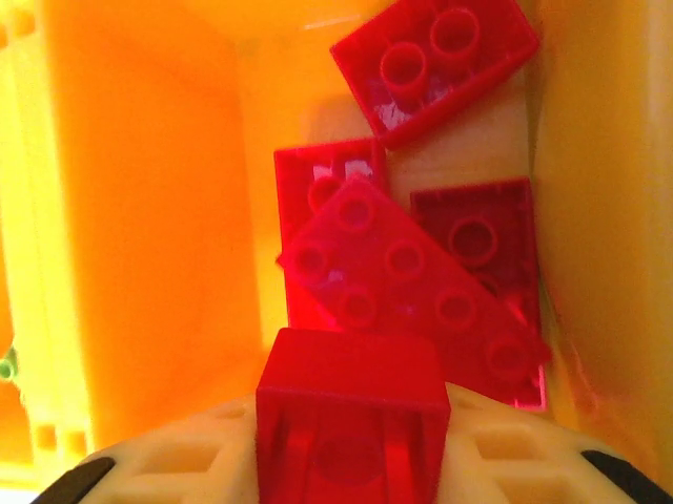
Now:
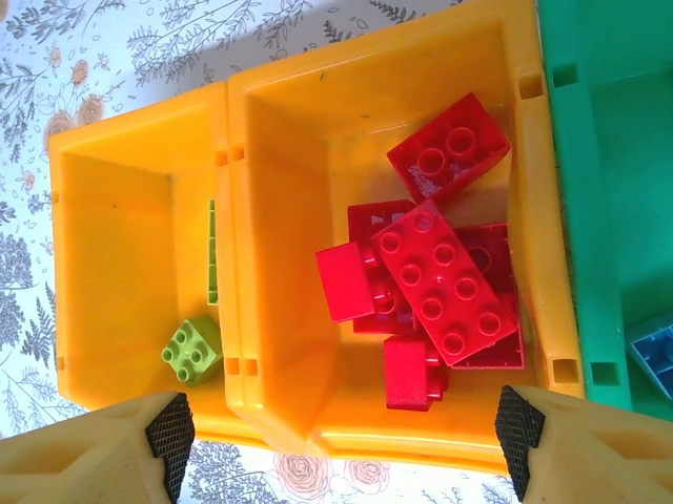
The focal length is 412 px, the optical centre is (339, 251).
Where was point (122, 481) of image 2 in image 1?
on the gripper
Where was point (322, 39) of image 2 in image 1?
out of view
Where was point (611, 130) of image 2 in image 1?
out of view
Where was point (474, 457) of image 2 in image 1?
out of view
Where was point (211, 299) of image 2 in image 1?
hidden
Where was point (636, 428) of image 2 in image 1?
on the gripper
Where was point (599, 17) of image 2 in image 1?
out of view
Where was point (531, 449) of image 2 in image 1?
on the gripper
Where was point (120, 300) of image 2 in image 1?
out of view
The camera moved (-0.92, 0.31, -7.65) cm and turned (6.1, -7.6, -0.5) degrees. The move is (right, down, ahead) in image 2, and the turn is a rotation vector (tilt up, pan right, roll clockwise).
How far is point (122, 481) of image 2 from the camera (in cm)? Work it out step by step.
Same point in image 1: it moves with the camera, so can't triangulate
Estimated depth ≈ 6.6 cm
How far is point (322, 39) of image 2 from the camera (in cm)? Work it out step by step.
Same point in image 1: out of view, so can't triangulate
Estimated depth ≈ 24.5 cm
